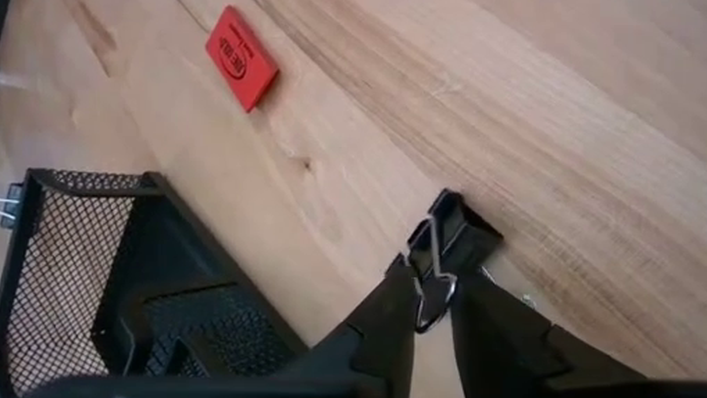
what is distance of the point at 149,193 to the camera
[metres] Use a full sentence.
The point at 149,193 is at a depth of 0.211 metres.
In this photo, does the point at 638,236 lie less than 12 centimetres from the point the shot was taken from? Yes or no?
yes
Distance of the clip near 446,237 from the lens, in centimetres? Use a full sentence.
Relative to the camera, the clip near 446,237 sits at a depth of 12.0 centimetres.
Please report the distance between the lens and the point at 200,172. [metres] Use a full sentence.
The camera sees the point at 200,172 at a depth of 0.209 metres.
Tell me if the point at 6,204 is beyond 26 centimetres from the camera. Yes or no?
yes
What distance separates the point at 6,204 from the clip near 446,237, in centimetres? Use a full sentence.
The actual distance between the point at 6,204 and the clip near 446,237 is close to 40.7 centimetres.
